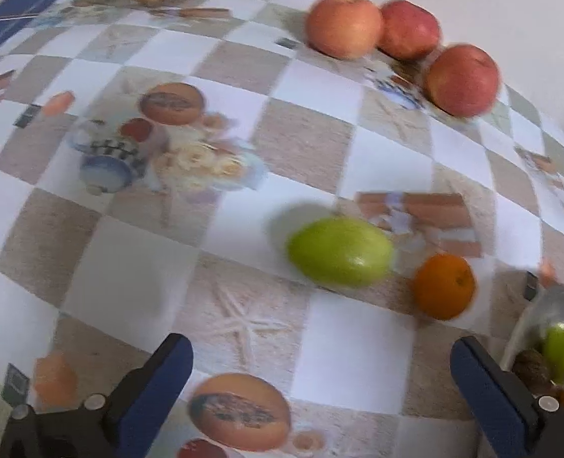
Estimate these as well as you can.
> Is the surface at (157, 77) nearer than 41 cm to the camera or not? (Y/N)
Y
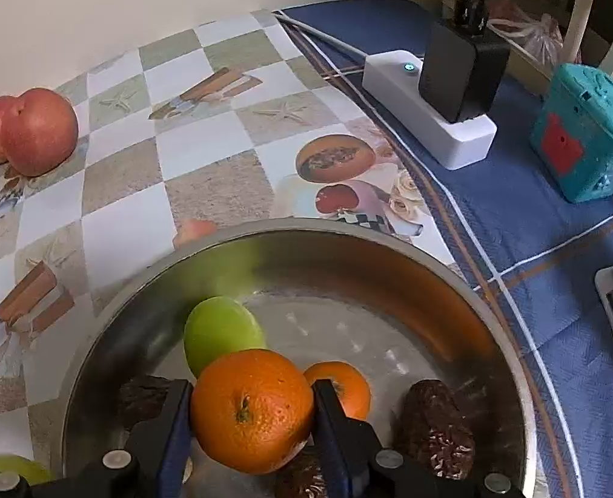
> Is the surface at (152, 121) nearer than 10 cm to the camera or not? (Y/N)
N
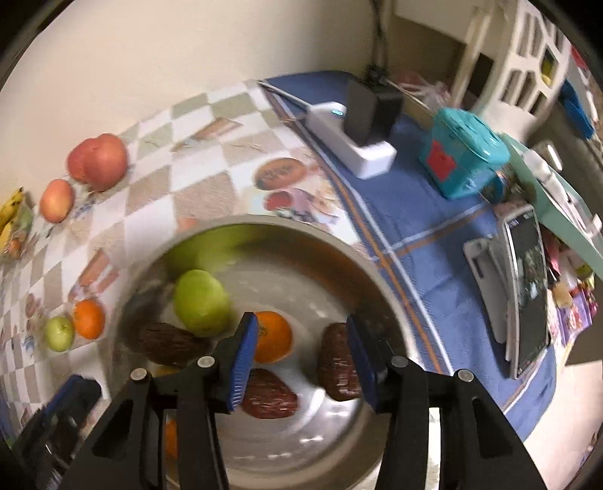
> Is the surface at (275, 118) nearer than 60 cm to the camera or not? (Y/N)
Y
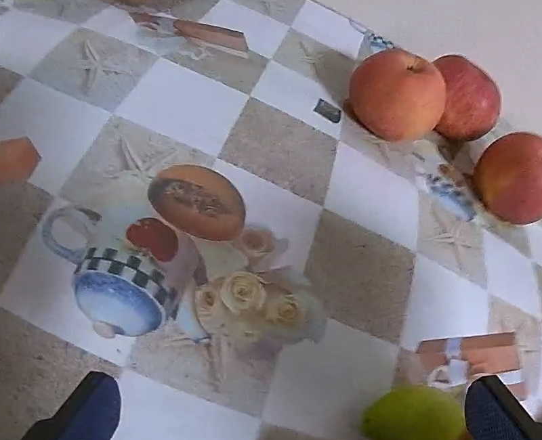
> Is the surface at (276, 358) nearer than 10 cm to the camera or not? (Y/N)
N
